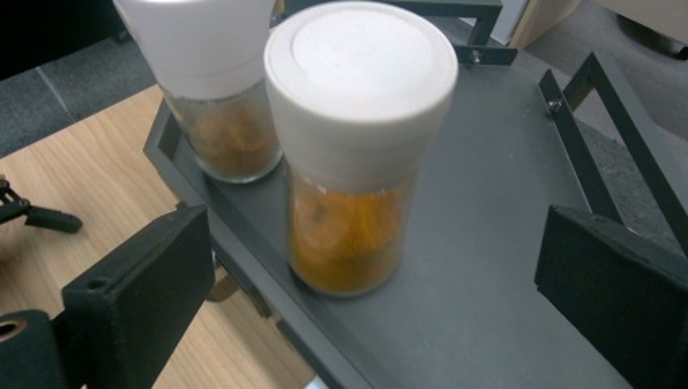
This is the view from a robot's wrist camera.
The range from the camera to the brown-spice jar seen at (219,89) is 0.149 meters.
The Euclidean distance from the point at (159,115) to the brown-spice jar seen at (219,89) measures 0.100 meters.
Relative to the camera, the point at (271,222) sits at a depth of 0.205 meters.
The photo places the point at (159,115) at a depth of 0.224 meters.
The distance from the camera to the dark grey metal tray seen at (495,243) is 0.200 meters.
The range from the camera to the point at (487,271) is 0.192 meters.
